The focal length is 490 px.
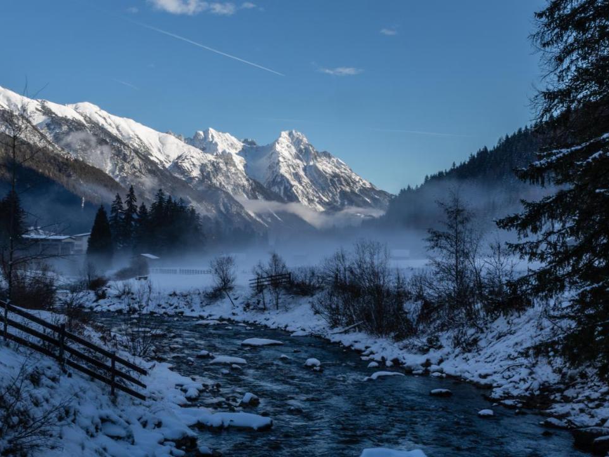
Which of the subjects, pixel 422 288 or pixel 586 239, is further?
pixel 422 288

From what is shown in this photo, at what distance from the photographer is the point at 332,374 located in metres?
24.4

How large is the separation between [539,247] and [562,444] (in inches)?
216

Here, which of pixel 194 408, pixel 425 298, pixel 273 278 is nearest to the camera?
pixel 194 408

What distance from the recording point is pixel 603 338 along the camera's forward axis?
11.1m

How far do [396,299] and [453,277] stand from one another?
14.9ft

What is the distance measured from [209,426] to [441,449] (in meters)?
6.89

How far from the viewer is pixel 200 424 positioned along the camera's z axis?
15295mm

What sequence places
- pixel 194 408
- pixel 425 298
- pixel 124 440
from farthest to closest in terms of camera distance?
pixel 425 298 > pixel 194 408 > pixel 124 440

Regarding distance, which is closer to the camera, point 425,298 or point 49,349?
point 49,349

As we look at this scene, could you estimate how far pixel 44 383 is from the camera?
1187 centimetres

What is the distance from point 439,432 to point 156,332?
22277 millimetres

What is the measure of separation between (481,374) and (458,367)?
1.90 metres

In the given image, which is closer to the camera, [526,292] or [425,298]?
[526,292]

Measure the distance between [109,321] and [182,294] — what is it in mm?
17045

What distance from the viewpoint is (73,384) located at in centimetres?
1315

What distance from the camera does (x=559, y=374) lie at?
61.8ft

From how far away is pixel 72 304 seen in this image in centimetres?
2427

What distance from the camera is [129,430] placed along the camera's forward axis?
12912mm

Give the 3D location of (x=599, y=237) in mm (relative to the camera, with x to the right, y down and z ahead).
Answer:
(7558, 238, 12987)

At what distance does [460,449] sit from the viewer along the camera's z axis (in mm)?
14148

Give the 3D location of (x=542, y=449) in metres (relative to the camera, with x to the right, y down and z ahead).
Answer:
(6.49, 6.04, 13.76)

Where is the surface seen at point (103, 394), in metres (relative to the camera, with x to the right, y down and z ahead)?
(-5.82, 4.80, 14.03)
